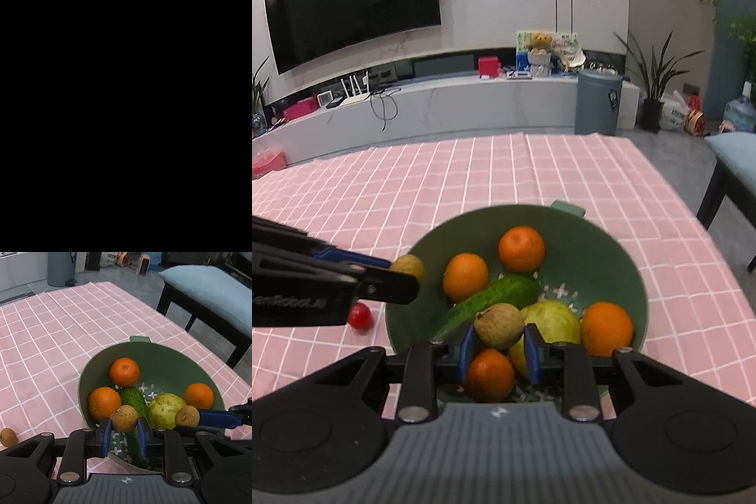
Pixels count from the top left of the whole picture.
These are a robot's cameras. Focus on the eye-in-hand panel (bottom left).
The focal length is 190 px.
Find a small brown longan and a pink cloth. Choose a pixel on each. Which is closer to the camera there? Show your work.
Small brown longan: at (124, 421), depth ≈ 14.4 cm
Pink cloth: at (10, 349), depth ≈ 33.2 cm
Comparison: 14.4 < 33.2
Answer: small brown longan
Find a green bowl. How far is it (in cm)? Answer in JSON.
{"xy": [166, 359], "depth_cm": 30.3}
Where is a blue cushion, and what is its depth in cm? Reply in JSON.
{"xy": [222, 295], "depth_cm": 52.4}
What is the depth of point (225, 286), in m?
0.576
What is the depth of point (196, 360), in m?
0.418
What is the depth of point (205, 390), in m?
0.247
